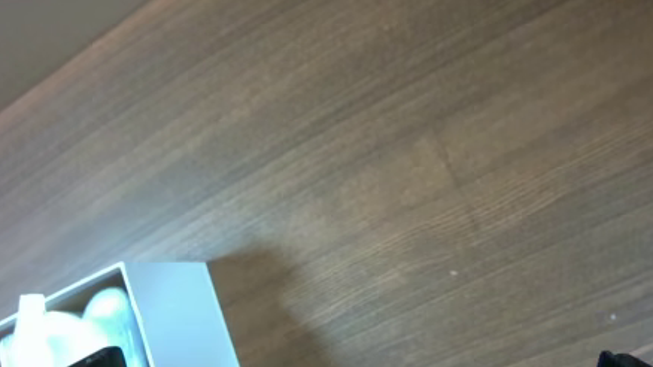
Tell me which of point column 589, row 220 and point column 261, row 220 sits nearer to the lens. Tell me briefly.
Point column 589, row 220, by the look of it.
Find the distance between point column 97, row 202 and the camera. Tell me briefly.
Estimated at 52.0 cm.
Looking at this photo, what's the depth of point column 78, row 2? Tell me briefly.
Somewhere near 50.5 cm.
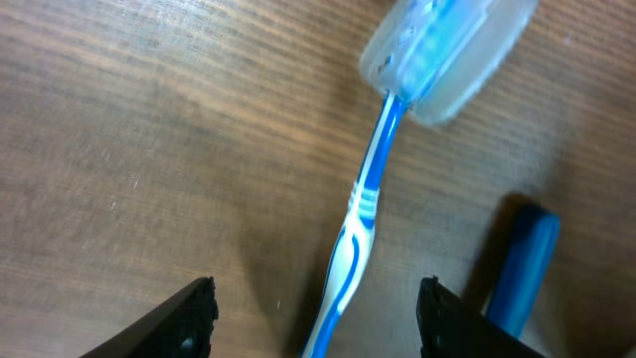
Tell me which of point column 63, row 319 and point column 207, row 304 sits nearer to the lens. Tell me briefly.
Point column 207, row 304, by the look of it.
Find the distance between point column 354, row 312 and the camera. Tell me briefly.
Estimated at 13.2 cm.
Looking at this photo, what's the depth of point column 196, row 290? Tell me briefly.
Somewhere near 8.2 cm.
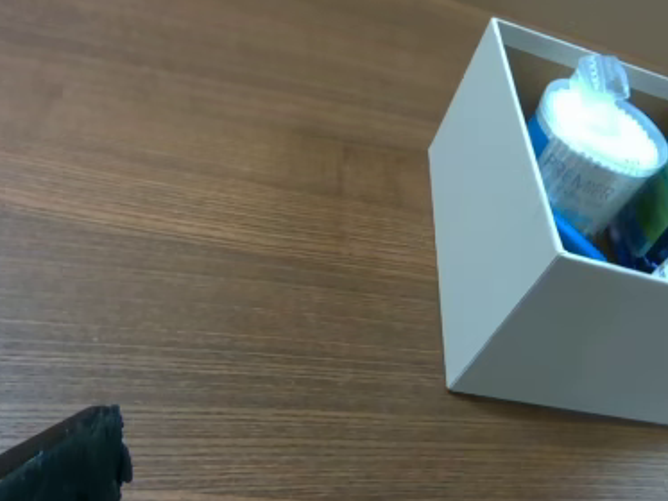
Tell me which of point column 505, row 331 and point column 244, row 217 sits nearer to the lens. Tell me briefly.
Point column 505, row 331, by the look of it.
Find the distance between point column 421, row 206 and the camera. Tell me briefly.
Estimated at 35.6 cm.
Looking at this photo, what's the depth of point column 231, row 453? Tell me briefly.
Somewhere near 23.3 cm.
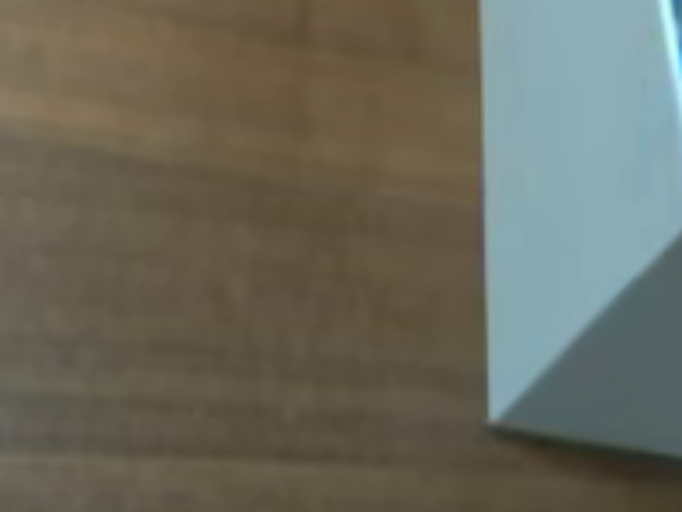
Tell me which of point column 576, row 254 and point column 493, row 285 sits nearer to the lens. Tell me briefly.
Point column 576, row 254, by the look of it.
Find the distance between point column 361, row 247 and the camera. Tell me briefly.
Estimated at 30.8 cm.
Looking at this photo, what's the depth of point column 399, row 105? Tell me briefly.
Somewhere near 33.8 cm.
